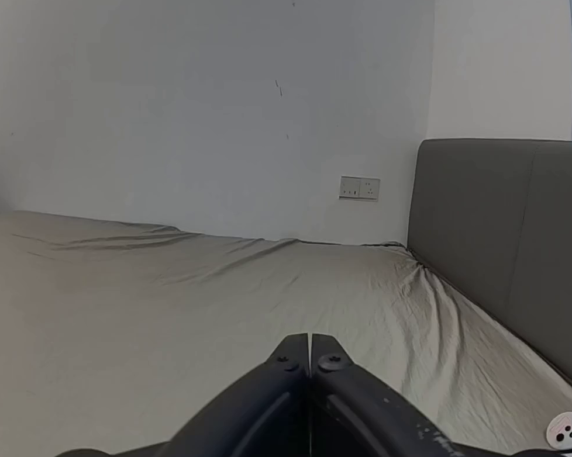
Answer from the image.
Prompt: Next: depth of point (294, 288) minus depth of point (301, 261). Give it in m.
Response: -0.23

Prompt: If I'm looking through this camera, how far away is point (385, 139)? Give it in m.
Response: 1.38

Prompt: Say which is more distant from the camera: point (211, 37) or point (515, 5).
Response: point (211, 37)

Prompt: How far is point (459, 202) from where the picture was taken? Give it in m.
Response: 1.00

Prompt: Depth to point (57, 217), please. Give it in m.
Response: 1.37

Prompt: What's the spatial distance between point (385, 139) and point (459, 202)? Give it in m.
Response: 0.51

